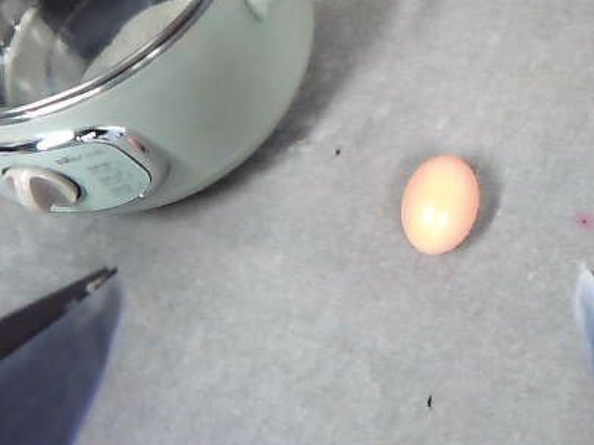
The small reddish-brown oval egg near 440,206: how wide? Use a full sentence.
For the small reddish-brown oval egg near 440,206, the width is 0.04 meters.
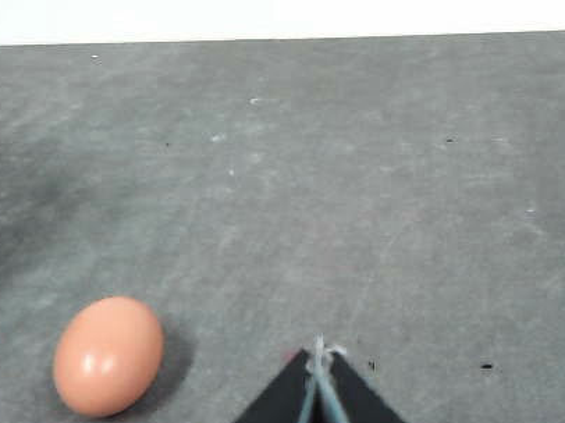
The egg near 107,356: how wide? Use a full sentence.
For the egg near 107,356, the width is 0.05 meters.
